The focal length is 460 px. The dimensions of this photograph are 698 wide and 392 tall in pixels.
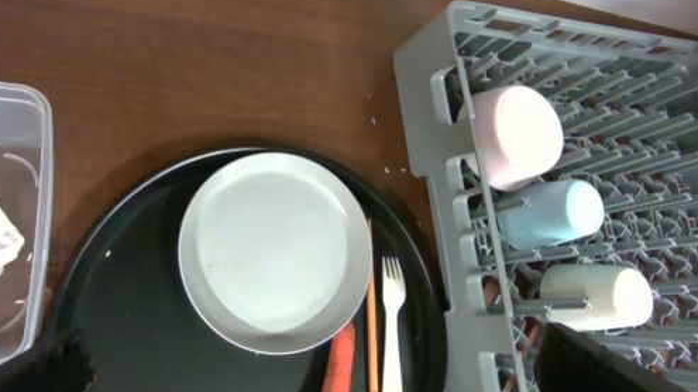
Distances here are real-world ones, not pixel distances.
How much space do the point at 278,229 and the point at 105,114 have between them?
7.58 inches

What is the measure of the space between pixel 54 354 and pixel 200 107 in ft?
1.295

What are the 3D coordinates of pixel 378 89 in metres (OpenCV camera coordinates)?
(0.034, -0.126, 0.541)

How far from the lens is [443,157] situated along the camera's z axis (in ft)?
1.587

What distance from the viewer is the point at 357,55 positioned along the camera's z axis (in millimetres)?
541

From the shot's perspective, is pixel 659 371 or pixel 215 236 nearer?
pixel 215 236

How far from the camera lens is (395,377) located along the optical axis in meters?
0.455

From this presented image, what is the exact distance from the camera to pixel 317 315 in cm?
44.0

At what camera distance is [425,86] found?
1.667 ft

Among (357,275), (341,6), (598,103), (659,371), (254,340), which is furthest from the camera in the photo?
(598,103)

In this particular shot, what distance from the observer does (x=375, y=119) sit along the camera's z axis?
0.530 m

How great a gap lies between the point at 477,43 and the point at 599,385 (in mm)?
529

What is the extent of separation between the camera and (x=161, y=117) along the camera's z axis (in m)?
0.426

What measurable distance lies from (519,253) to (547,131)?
0.460 ft

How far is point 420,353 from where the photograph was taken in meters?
0.478

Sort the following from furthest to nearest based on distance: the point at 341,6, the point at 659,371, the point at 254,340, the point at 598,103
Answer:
1. the point at 598,103
2. the point at 659,371
3. the point at 341,6
4. the point at 254,340

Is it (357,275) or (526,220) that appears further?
(526,220)

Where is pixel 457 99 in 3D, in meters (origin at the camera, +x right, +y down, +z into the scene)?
(0.115, -0.104, 0.499)

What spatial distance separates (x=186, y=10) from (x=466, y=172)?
1.103 ft

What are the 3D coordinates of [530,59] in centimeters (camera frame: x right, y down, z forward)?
(22.9, -17.2, 59.0)

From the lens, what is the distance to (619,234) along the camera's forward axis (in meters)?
0.628

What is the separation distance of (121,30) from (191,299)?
271 millimetres

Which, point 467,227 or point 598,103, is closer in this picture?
point 467,227
